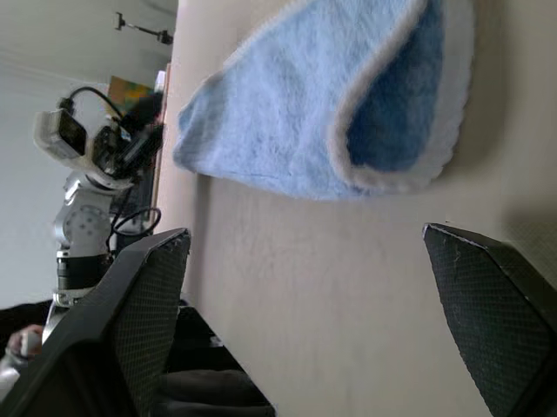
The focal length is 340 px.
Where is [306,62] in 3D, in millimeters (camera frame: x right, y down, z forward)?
(16, -73, 173)

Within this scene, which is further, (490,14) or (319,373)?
(319,373)

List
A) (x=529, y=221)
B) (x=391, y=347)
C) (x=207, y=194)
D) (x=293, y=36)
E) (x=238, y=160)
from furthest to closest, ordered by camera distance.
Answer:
(x=207, y=194) > (x=238, y=160) > (x=293, y=36) > (x=391, y=347) > (x=529, y=221)

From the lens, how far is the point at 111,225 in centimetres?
44.3

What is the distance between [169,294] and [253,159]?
15.8cm

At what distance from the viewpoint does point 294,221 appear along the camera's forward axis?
20.6 centimetres

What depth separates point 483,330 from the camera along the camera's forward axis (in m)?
0.073

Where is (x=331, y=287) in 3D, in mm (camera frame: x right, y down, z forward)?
(28, 40, 170)

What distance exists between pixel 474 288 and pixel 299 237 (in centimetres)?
12.7

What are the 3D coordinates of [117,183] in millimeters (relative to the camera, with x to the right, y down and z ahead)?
(-178, -28, 387)

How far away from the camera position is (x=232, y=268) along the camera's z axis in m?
0.294

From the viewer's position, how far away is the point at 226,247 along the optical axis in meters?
0.309

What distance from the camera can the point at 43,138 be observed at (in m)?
0.319

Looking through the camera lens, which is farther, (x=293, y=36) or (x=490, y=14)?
(x=293, y=36)

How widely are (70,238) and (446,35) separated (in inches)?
16.96

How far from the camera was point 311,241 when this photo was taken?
187mm

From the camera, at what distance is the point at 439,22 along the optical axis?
11.2 centimetres

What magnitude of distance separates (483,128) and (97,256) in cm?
44.0

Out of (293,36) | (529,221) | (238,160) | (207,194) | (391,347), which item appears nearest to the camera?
(529,221)

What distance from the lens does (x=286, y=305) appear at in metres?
0.209

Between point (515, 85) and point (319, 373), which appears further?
point (319, 373)

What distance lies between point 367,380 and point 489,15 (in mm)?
141

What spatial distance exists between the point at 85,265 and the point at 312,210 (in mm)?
348
